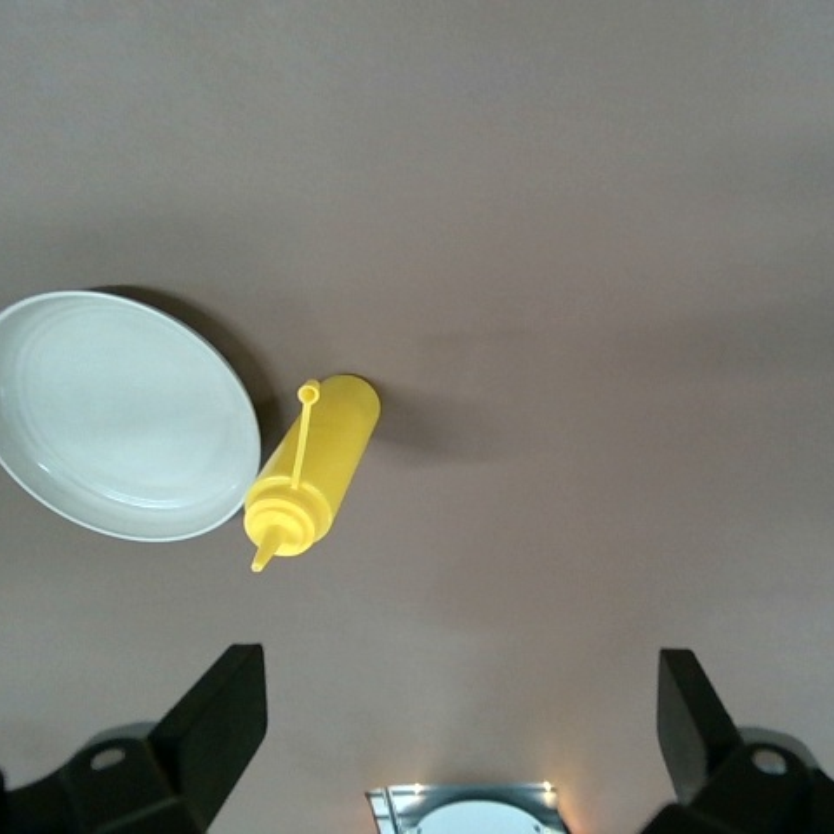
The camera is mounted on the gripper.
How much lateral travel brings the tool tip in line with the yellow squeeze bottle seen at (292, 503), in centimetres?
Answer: Left: 9.9cm.
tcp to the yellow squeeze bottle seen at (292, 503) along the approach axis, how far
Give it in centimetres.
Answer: 18.0cm.
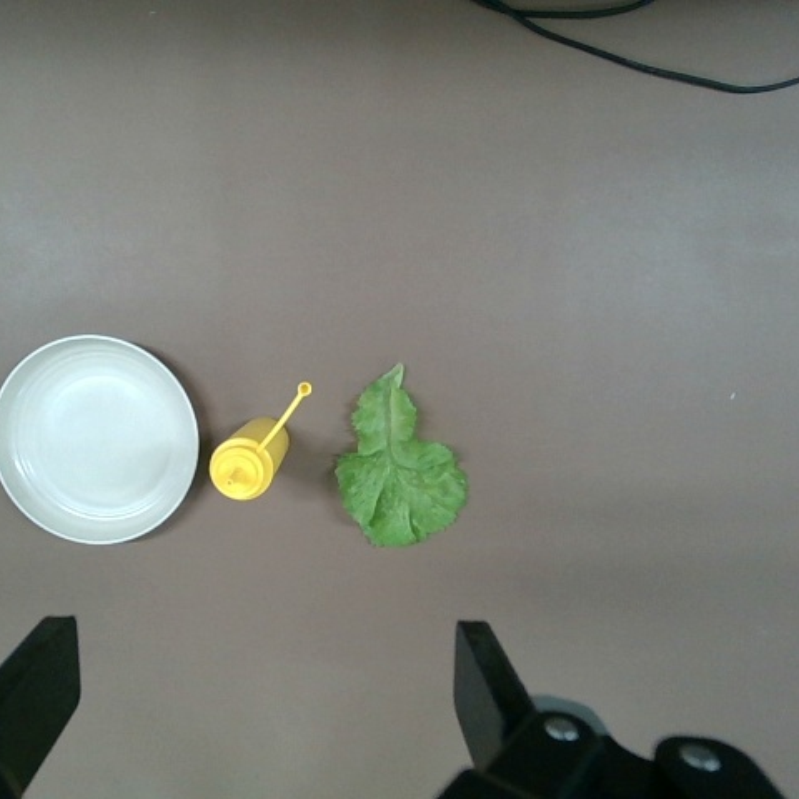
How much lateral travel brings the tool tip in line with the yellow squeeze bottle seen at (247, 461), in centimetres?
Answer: Left: 3.6cm.
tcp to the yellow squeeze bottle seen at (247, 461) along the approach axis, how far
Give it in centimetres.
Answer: 30.2cm.
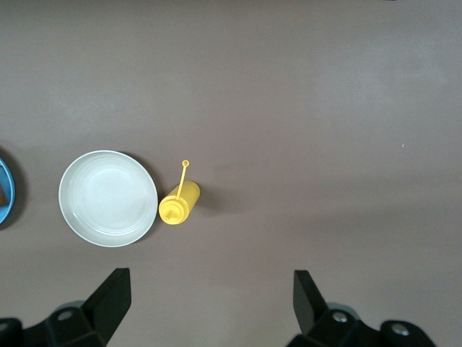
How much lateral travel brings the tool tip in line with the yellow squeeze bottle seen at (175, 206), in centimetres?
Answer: Left: 7.2cm.
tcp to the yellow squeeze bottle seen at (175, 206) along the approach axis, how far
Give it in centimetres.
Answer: 25.6cm.
